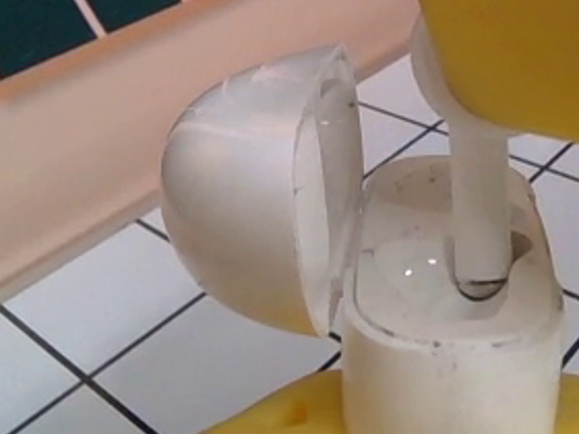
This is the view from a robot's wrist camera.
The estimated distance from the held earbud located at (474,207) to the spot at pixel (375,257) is 0.4 in.
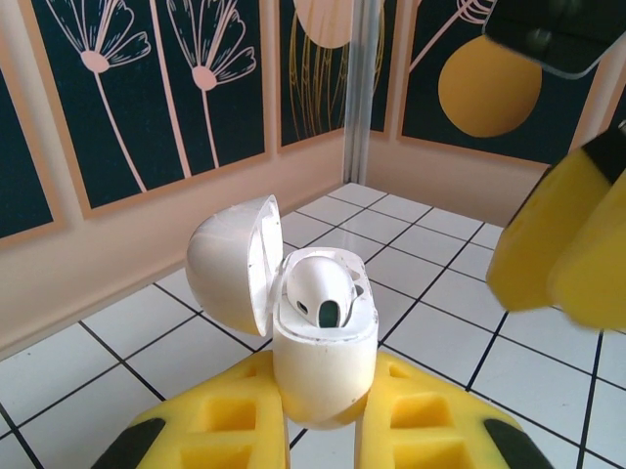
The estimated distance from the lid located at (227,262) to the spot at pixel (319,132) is 30.0 in.
